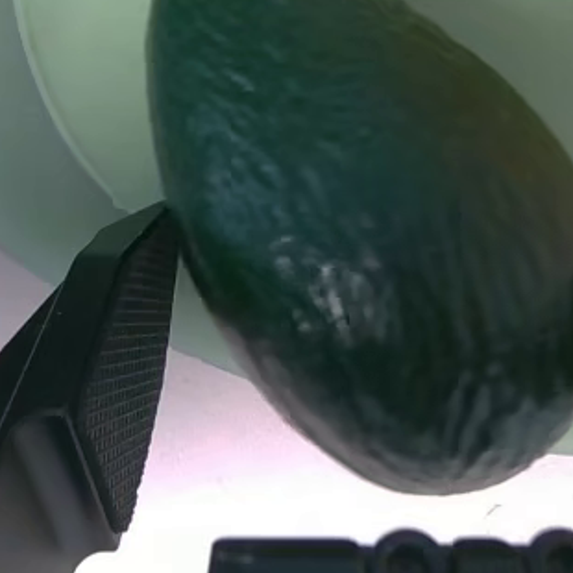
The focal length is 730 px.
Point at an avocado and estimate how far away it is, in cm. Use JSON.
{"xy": [400, 261], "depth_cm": 9.1}
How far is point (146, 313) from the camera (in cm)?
10.5
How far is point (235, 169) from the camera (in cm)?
10.0
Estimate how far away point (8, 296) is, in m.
0.16
